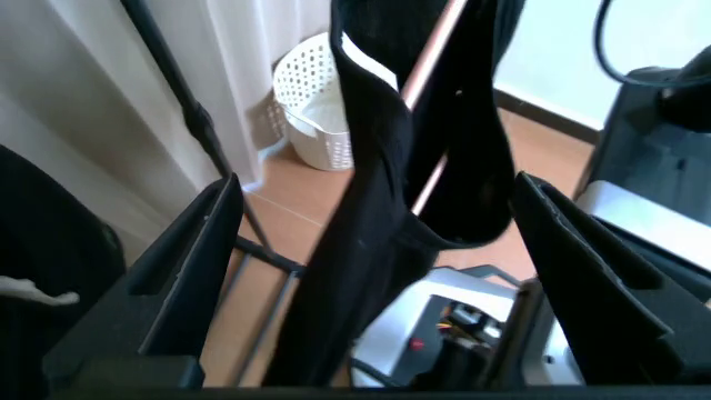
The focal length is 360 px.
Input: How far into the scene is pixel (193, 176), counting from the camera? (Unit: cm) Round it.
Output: 94 centimetres
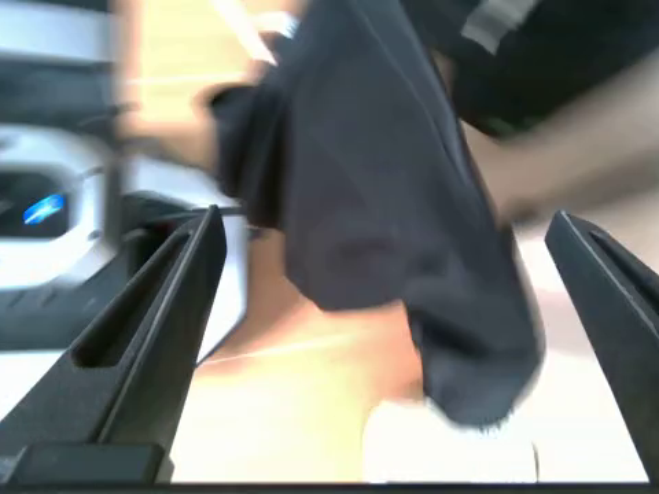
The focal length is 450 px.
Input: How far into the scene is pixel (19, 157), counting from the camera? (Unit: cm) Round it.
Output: 42 centimetres
